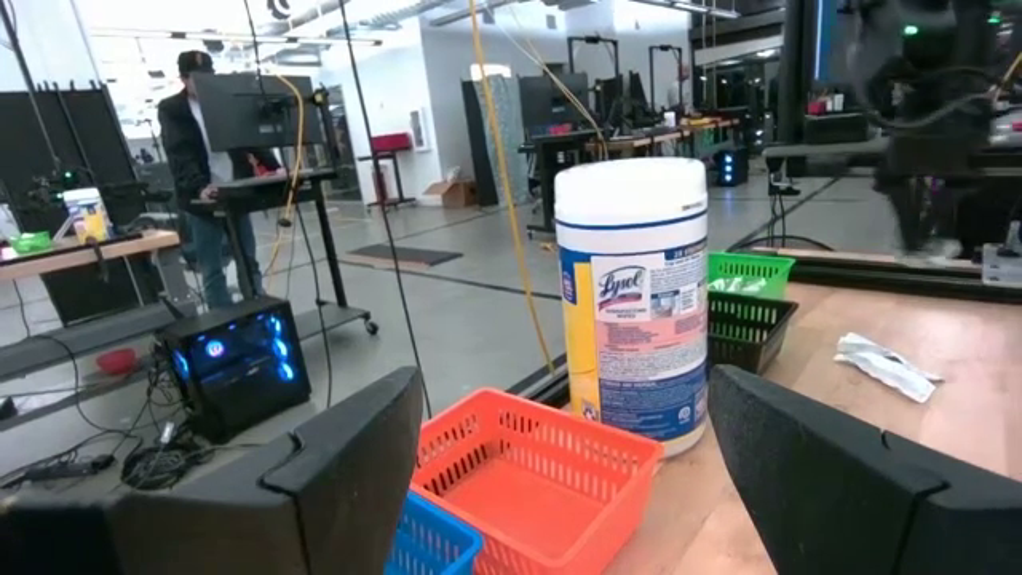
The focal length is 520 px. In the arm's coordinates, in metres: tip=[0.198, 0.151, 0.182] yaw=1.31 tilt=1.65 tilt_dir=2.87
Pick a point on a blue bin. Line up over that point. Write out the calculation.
Blue bin: at (438, 543)
Going straight down, the gripper lands: below the image
Error right in the image ≈ -0.068 m
Error up in the image ≈ 0.125 m
Image right, in the arm's axes = (cos(yaw), sin(yaw)) = (cos(1.31), sin(1.31)) = (0.258, 0.966)
Image up, in the arm's axes = (-sin(yaw), cos(yaw)) = (-0.966, 0.258)
Move = error right × image right + error up × image up = -0.068 × (0.258, 0.966) + 0.125 × (-0.966, 0.258) = (-0.138, -0.033) m
New position = tip + move = (0.198, 0.151) + (-0.138, -0.033) = (0.060, 0.118) m
Distance to move = √((-0.138)² + (-0.033)²) = 0.142 m
Lined up to begin with (within 0.02 m)? 0.142 ≥ 0.02, so no
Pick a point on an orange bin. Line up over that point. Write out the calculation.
Orange bin: at (540, 473)
Going straight down, the gripper lands: below the image
Error right in the image ≈ -0.014 m
Error up in the image ≈ 0.227 m
Image right, in the arm's axes = (cos(yaw), sin(yaw)) = (cos(1.31), sin(1.31)) = (0.258, 0.966)
Image up, in the arm's axes = (-sin(yaw), cos(yaw)) = (-0.966, 0.258)
Move = error right × image right + error up × image up = -0.014 × (0.258, 0.966) + 0.227 × (-0.966, 0.258) = (-0.223, 0.045) m
New position = tip + move = (0.198, 0.151) + (-0.223, 0.045) = (-0.025, 0.196) m
Distance to move = √((-0.223)² + 0.045²) = 0.227 m
Lined up to begin with (within 0.02 m)? 0.227 ≥ 0.02, so no
